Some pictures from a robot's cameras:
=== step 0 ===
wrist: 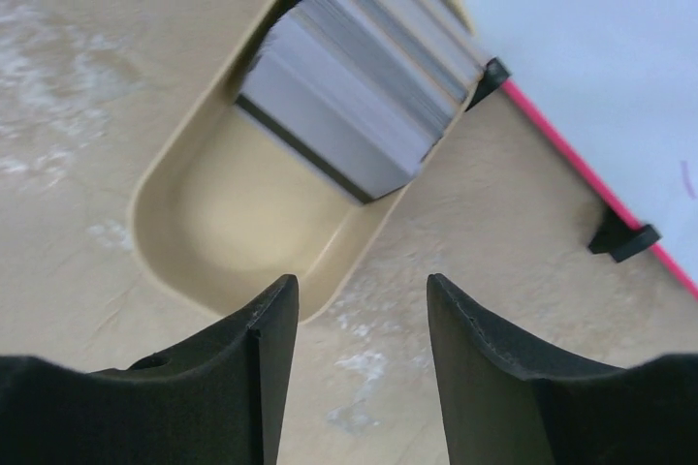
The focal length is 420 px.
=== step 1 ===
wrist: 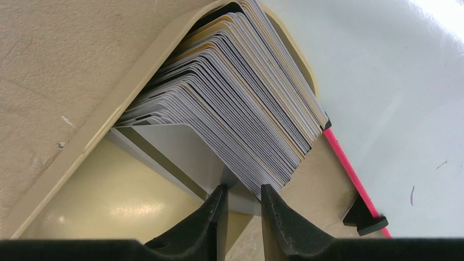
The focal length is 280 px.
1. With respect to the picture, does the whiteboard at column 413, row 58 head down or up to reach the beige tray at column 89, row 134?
down
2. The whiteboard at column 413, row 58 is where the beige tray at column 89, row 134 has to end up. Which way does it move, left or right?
right
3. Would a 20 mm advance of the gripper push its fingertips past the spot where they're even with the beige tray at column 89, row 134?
Yep.
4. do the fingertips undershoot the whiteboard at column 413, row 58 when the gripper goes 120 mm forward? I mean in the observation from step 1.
Nope.
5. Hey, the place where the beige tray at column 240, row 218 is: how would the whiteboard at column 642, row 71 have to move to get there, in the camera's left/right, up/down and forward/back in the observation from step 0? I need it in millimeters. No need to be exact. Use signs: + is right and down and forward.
[-212, +77, +7]
